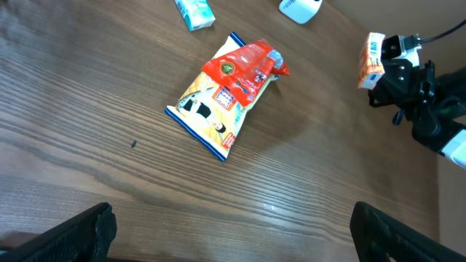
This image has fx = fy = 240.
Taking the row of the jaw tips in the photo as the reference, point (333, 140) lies above it.
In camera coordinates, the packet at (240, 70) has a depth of 43.4 centimetres.
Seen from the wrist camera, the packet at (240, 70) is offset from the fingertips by 1.3 centimetres to the right.
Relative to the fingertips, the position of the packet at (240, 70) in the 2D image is higher.
